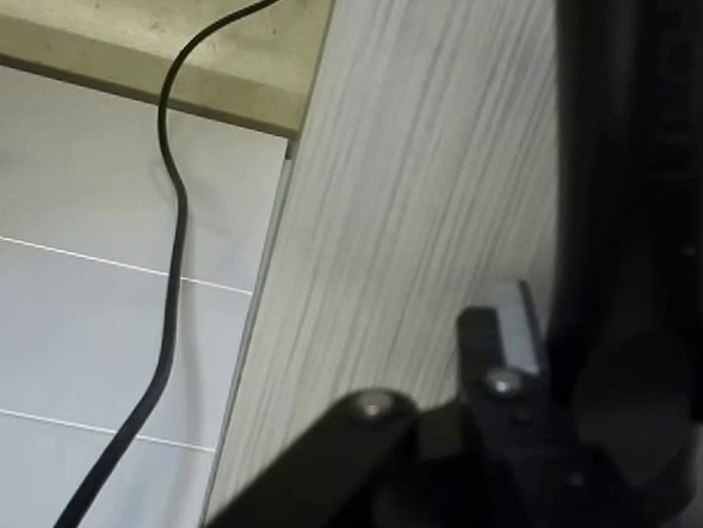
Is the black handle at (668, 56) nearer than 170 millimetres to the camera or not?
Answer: yes
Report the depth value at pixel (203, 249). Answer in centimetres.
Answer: 74.4 centimetres
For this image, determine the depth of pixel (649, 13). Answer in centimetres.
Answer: 11.7 centimetres
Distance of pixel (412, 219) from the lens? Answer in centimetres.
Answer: 21.1 centimetres
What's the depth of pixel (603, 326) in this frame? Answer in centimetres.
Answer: 14.4 centimetres
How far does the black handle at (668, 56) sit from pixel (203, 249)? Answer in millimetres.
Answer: 647 millimetres
